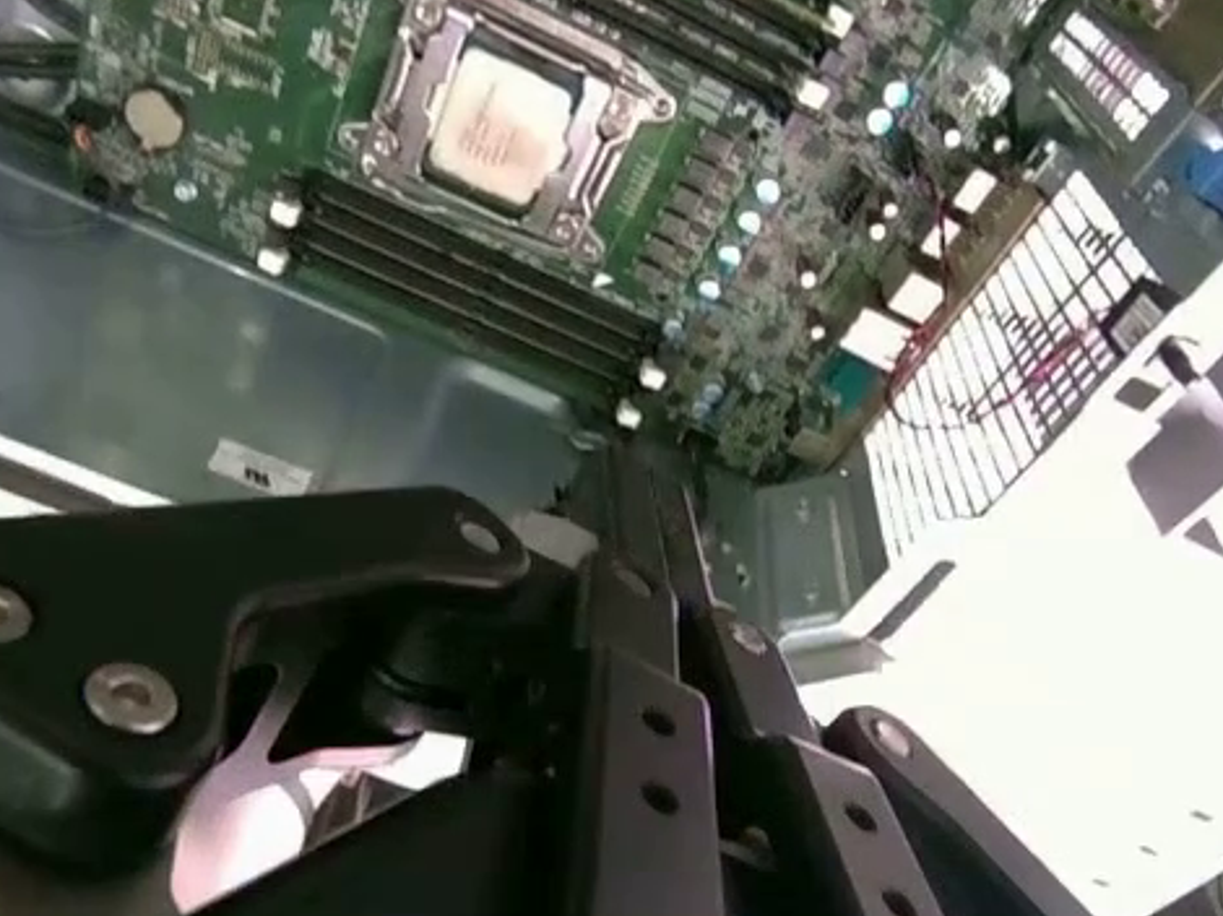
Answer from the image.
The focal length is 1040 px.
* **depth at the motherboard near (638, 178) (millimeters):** 364
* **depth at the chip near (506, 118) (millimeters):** 348
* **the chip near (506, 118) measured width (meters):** 0.045
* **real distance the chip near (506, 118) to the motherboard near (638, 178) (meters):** 0.051
